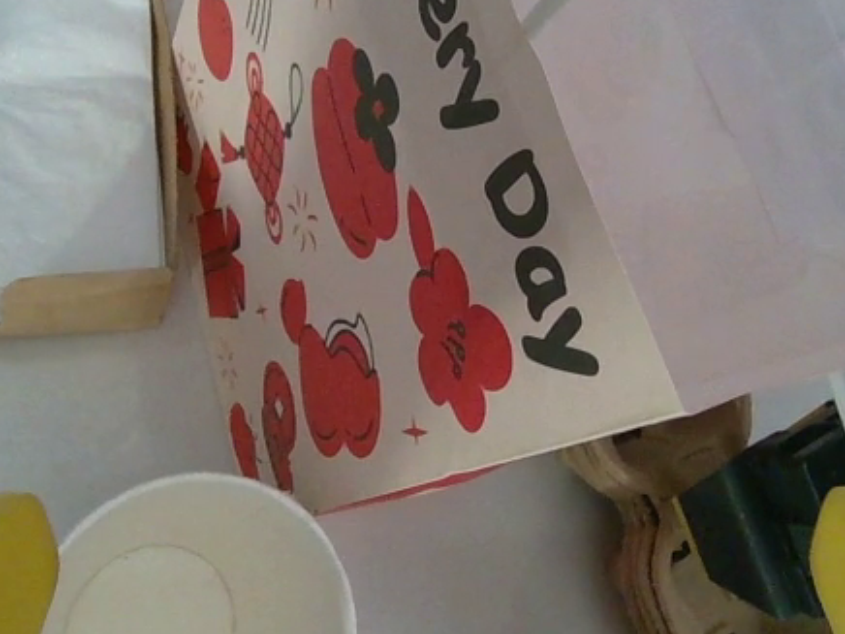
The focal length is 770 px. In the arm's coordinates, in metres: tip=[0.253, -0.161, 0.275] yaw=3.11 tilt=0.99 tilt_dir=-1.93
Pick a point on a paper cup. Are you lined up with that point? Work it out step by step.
Paper cup: pixel (200, 600)
Where the gripper would land if lowered straight down: (158, 594)
Offset right in the picture ~ 0.016 m
Offset up in the picture ~ -0.002 m
Picture right, in the arm's axes = (cos(yaw), sin(yaw)) = (cos(3.11), sin(3.11)) = (-1.000, 0.032)
Picture up, in the arm's axes = (-sin(yaw), cos(yaw)) = (-0.032, -1.000)
Move = offset right * picture right + offset up * picture up = 0.016 * (-1.000, 0.032) + (-0.002) * (-0.032, -1.000) = (-0.016, 0.003) m
Goal = tip + move = (0.253, -0.161) + (-0.016, 0.003) = (0.237, -0.158) m
Distance to move = sqrt((-0.016)**2 + 0.003**2) = 0.016 m
Lined up (within 0.02 m)? 0.016 < 0.02, so yes
